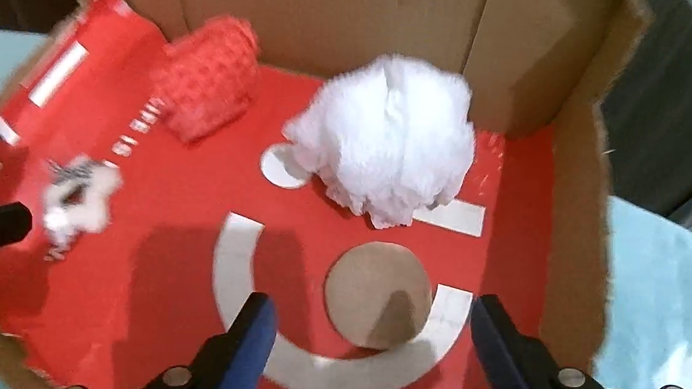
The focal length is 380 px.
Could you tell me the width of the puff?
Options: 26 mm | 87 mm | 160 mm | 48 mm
87 mm
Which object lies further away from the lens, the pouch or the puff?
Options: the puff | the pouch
the pouch
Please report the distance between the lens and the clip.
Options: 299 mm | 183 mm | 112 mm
183 mm
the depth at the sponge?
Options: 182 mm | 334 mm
182 mm
